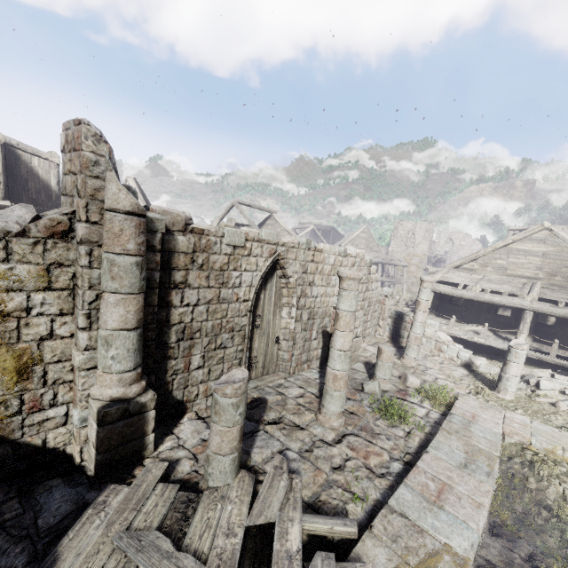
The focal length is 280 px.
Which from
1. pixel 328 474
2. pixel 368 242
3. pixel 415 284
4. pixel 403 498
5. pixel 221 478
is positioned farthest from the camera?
pixel 415 284

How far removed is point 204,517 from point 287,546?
1.23 meters

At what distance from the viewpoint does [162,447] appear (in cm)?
588

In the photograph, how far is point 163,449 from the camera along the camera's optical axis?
5836 mm

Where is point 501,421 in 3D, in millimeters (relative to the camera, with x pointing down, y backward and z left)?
(3998, -8281, -6353)

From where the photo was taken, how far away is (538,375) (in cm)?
1147

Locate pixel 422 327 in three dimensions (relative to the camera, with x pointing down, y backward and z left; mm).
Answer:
(1873, -12359, -6006)

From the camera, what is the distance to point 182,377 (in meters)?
6.79

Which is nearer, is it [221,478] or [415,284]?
[221,478]

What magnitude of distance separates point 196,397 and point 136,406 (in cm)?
215

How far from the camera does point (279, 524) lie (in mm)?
4031

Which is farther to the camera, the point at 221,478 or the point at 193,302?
the point at 193,302

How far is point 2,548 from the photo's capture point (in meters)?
3.75

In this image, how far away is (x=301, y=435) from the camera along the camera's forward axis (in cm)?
679

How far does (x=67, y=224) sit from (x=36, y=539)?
452cm

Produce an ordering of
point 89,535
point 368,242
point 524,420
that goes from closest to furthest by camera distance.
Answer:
1. point 89,535
2. point 524,420
3. point 368,242

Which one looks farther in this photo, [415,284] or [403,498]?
[415,284]

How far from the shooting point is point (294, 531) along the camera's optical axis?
3977 millimetres

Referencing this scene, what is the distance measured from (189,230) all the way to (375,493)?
21.1 ft

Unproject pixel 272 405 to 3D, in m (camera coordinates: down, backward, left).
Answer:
(3.38, -7.92, 0.33)

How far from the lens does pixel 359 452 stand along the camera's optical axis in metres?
6.42

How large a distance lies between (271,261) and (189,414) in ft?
14.9

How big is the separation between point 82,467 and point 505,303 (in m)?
17.5
